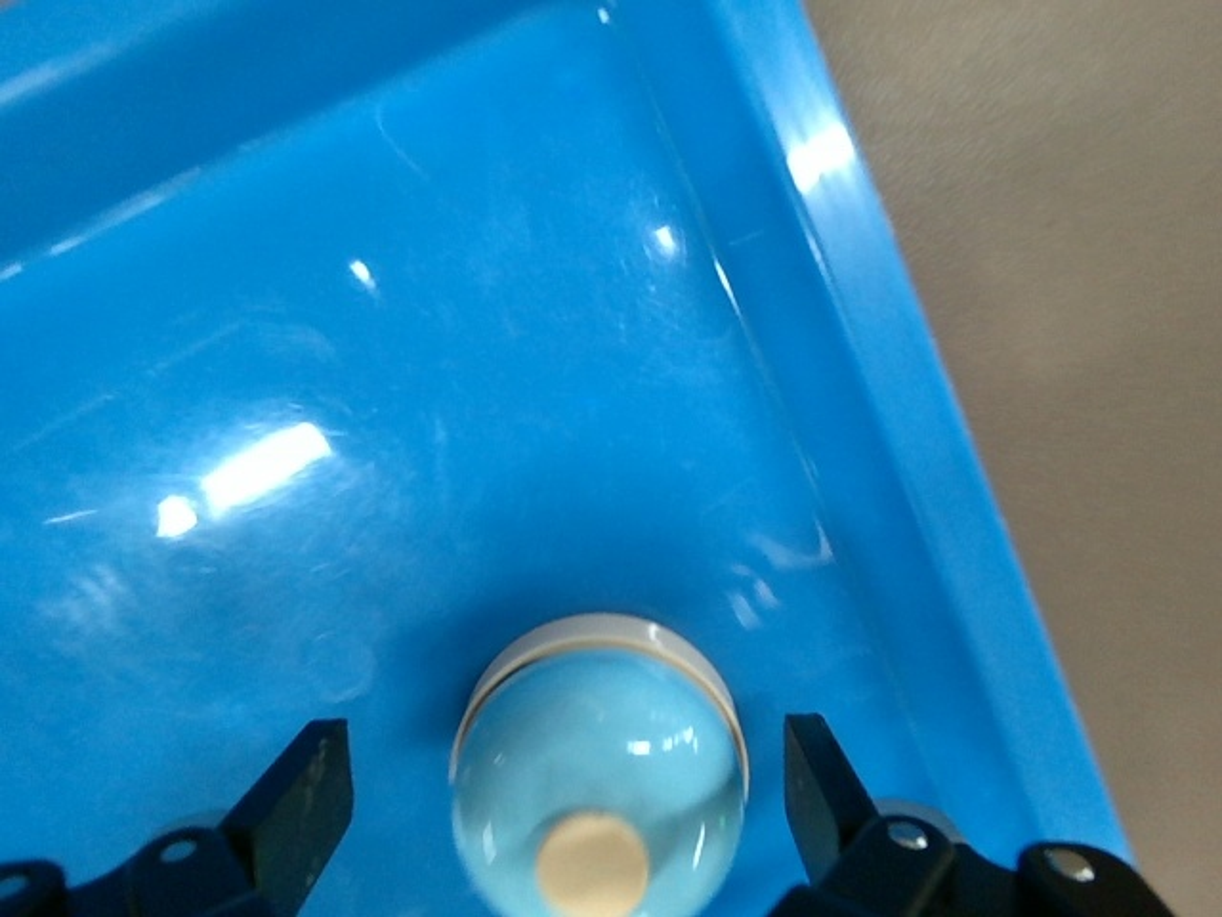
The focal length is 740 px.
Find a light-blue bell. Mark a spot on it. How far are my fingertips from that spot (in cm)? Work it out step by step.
Where the fingertips would meet: at (566, 730), depth ≈ 16.4 cm
Light-blue bell: at (598, 765), depth ≈ 13.3 cm
Forward = object depth − fingertip depth = 13.3 − 16.4 = -3.1 cm
Right of the fingertips ≈ 0.8 cm
Down from the fingertips ≈ -0.5 cm
Distance = √(forward² + right² + down²) = √((-3.1)² + 0.8² + (-0.5)²) = 3.2 cm
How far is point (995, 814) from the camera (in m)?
0.15
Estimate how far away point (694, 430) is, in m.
0.16
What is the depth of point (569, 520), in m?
0.16
